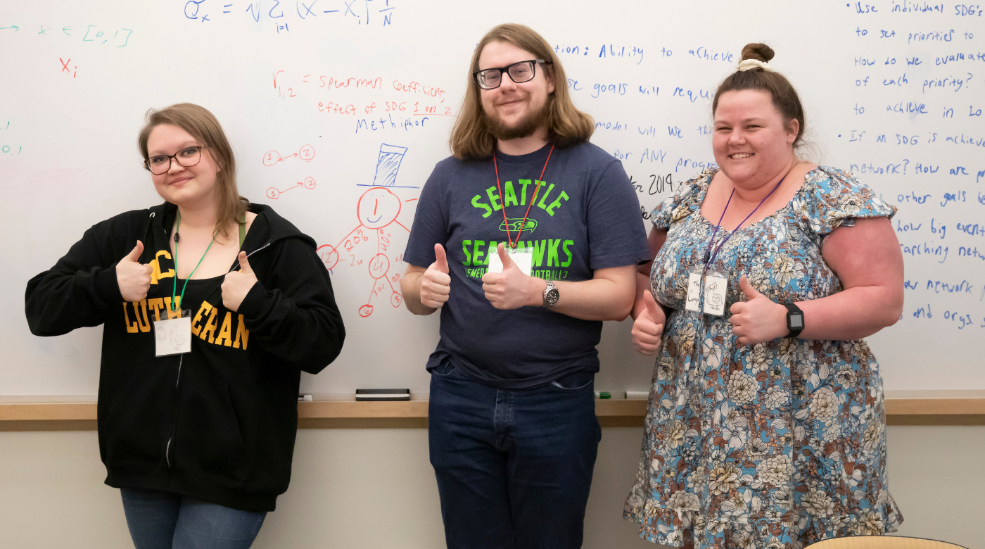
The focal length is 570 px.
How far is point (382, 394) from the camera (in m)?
1.929
